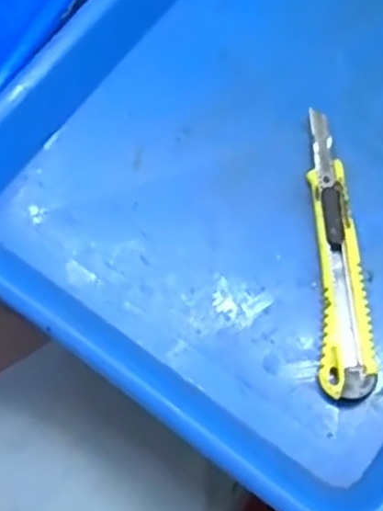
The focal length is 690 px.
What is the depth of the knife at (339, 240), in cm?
32.0
